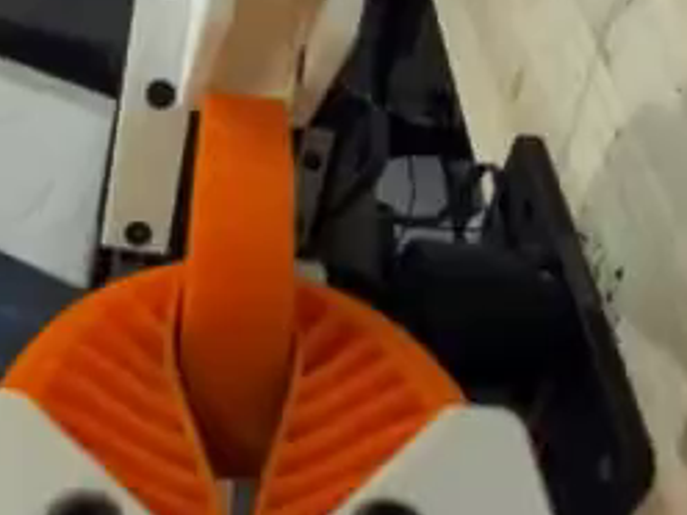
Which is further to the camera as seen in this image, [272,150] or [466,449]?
[272,150]

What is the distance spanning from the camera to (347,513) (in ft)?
0.469

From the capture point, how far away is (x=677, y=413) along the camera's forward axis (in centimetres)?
35.9

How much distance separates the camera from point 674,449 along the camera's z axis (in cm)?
35.9

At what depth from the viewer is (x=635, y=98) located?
1.364 ft

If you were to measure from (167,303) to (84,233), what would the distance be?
0.137 metres

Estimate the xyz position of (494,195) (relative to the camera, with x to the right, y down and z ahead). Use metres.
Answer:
(0.073, -0.031, 0.516)

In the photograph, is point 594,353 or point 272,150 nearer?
point 272,150

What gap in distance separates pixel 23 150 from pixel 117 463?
18.1cm

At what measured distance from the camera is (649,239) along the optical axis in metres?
0.392

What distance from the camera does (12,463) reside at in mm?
141

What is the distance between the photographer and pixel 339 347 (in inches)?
6.87

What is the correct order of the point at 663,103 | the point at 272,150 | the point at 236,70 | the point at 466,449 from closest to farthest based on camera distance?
the point at 466,449
the point at 272,150
the point at 236,70
the point at 663,103

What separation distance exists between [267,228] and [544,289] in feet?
0.890

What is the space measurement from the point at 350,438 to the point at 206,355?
28 millimetres

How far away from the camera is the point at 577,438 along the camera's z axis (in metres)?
0.407

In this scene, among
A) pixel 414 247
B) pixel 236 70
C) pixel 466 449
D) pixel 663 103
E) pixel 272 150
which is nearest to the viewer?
pixel 466 449

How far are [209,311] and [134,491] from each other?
3.6 cm

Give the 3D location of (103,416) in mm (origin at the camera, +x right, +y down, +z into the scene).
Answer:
(-38, 25, 158)

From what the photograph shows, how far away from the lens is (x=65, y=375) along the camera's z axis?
6.35 inches

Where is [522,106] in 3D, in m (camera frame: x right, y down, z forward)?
(0.090, -0.078, 0.539)

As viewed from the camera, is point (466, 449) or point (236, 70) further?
point (236, 70)

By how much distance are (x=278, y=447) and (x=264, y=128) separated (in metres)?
0.063
